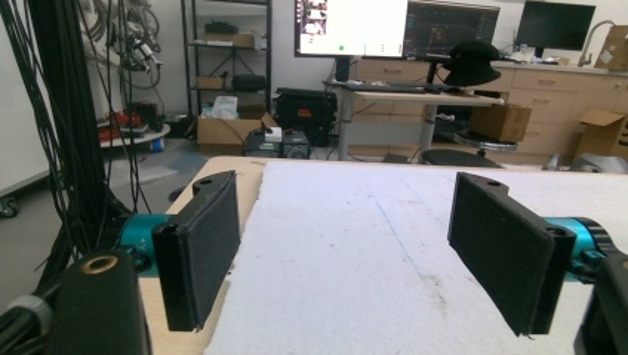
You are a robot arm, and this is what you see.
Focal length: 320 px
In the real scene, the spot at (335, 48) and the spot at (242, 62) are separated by 1.75 metres, point to point.
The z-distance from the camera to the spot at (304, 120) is 2.95 metres.
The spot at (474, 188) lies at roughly 0.09 metres from the camera.
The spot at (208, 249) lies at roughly 0.08 metres from the camera.
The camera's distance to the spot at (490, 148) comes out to 1.69 metres.
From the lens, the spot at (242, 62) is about 3.20 metres away.
